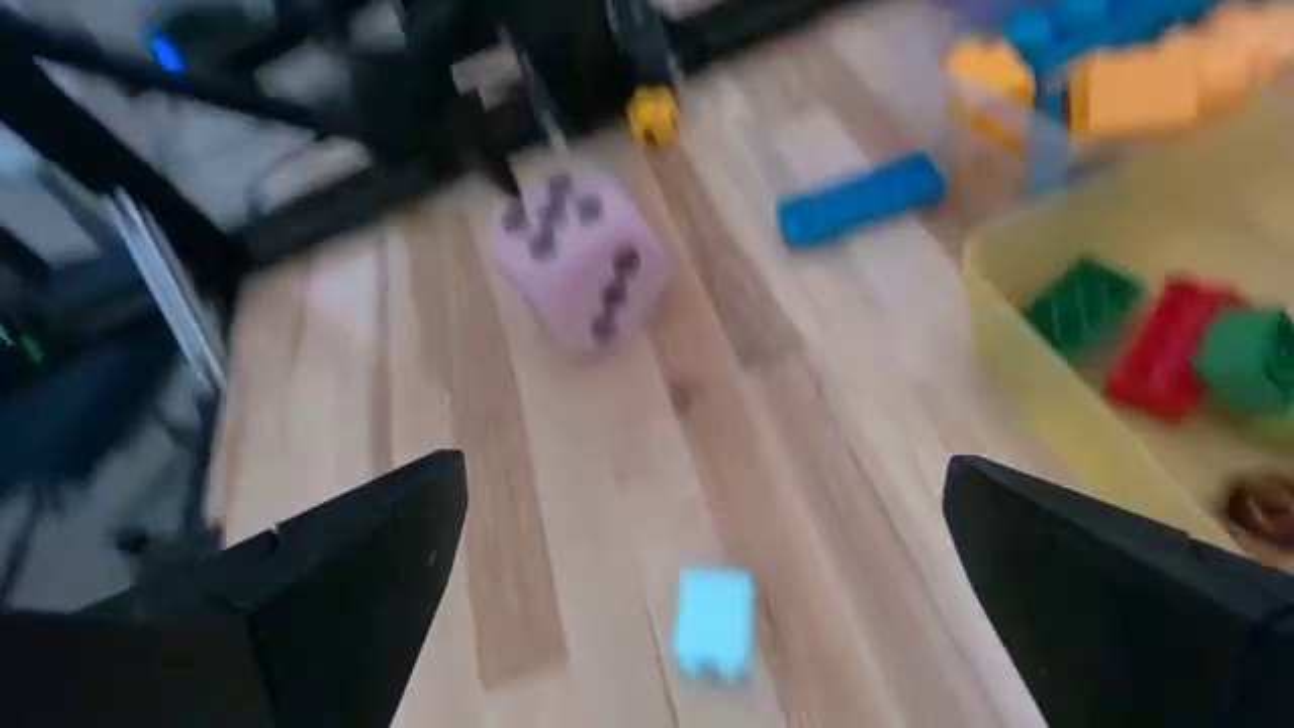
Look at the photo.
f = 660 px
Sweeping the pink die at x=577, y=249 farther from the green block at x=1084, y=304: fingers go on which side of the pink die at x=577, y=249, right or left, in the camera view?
right
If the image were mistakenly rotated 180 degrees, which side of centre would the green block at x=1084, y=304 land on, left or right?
left
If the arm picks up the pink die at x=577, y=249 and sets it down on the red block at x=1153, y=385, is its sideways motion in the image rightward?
yes
